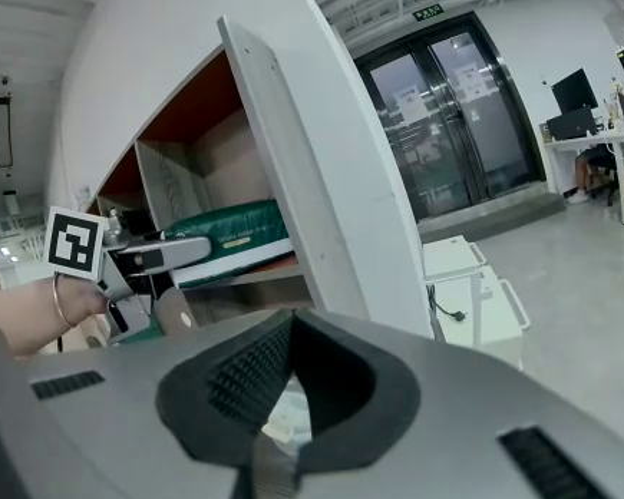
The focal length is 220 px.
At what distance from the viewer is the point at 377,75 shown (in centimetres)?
227.6

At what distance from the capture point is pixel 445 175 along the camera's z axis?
97.47 inches

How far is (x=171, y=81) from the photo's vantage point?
35.1cm

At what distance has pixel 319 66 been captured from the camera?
250mm

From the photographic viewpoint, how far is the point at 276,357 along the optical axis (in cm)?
9.9

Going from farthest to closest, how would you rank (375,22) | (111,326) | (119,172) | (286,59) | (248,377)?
(375,22) → (119,172) → (286,59) → (111,326) → (248,377)

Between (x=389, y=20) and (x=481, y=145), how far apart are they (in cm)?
188.0

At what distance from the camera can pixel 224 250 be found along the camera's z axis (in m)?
0.238

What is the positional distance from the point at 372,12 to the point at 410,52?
0.801 m

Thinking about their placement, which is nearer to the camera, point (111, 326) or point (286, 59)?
point (111, 326)

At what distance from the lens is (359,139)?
27.2cm

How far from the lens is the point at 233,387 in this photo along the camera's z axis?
0.072 metres

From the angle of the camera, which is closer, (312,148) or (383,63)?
(312,148)

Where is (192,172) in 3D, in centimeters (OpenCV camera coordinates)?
(-24.3, -15.0, 38.1)

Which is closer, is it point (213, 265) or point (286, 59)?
point (213, 265)

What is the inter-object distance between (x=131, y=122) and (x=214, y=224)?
1.952 feet

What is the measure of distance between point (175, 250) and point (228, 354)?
0.170 meters

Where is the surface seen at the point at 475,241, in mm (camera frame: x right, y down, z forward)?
(1934, -22, 2284)

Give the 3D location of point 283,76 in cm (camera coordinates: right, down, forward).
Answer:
(-4.1, -26.5, 26.5)

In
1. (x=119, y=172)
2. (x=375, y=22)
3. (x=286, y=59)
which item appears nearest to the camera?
(x=286, y=59)

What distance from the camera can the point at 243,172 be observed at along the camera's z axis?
36.2cm

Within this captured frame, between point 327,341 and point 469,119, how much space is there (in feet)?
10.693
